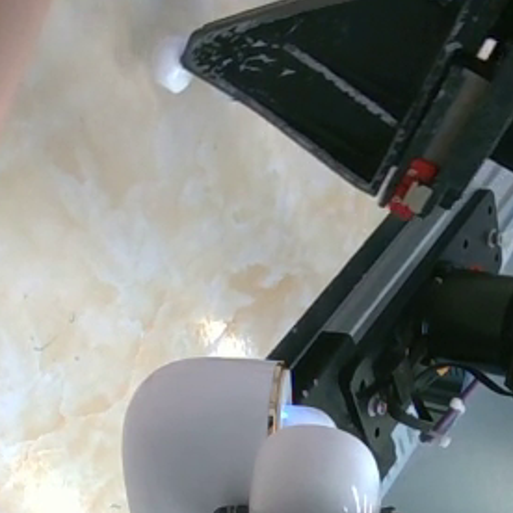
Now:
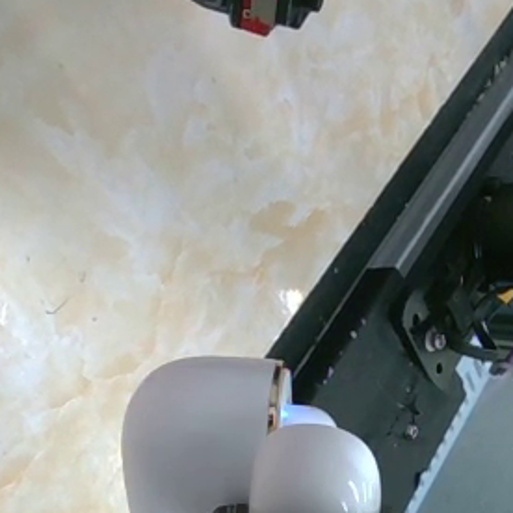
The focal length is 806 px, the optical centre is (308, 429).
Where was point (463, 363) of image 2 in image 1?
[398, 429]
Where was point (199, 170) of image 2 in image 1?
[191, 227]
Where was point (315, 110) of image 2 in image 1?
[298, 183]
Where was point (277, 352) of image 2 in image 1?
hidden
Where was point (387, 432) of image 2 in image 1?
hidden
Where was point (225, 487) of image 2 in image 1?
moved
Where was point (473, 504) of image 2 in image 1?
out of view
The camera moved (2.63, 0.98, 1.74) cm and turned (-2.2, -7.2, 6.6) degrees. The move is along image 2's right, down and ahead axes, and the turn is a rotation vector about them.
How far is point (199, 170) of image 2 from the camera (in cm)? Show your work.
Same point in image 1: (191, 227)
Lens distortion: small
Corrected for the turn = (191, 227) rotated by (2.2, 7.2, -6.6) degrees = (268, 205)
Disparity in x = 268 − 199 = 69 px
Pixels from centre = 268 − 308 = -40 px
Depth = (focal length × move right − pixels from centre × move ahead) / disparity = (806 × 2.63 − (-40) × 1.74) / 69 = (2119.78 − (-69.6)) / 69 = 2189.38 / 69 = 31.7 cm
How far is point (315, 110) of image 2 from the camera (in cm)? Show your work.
Same point in image 1: (298, 183)
Lens distortion: small
Corrected for the turn = (298, 183) rotated by (2.2, 7.2, -6.6) degrees = (369, 145)
Disparity in x = 369 − 315 = 54 px
Pixels from centre = 369 − 308 = 61 px
Depth = (focal length × move right − pixels from centre × move ahead) / disparity = (806 × 2.63 − 61 × 1.74) / 54 = (2119.78 − 106.14) / 54 = 2013.64 / 54 = 37.3 cm
